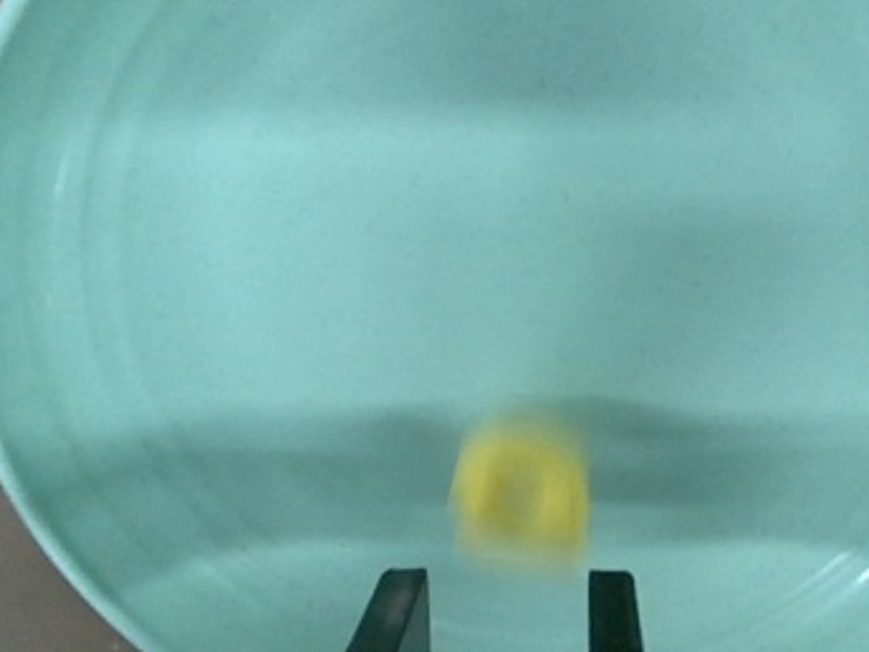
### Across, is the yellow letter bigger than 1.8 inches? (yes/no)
no

